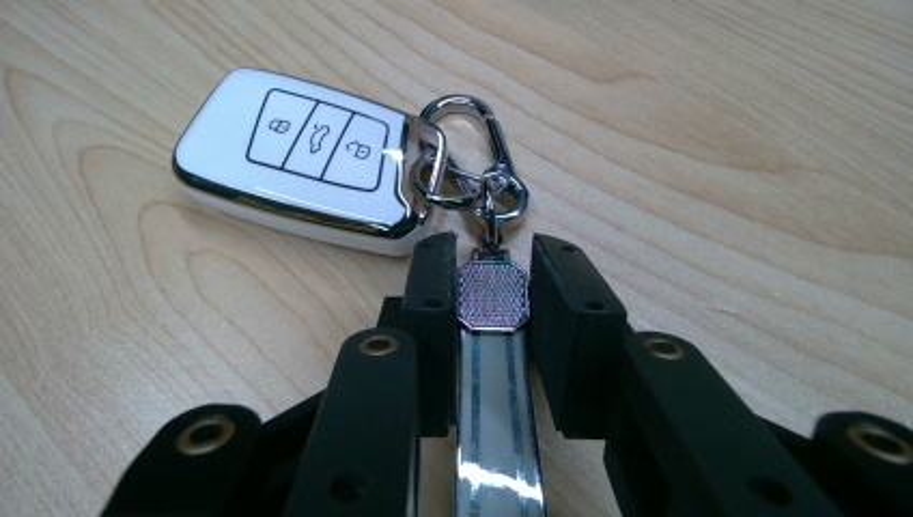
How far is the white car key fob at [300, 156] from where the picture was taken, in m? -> 0.109 meters
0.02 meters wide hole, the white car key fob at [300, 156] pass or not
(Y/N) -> N
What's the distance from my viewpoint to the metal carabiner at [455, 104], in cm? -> 13.7 centimeters
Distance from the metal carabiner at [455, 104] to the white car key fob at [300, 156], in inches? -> 2.0 inches
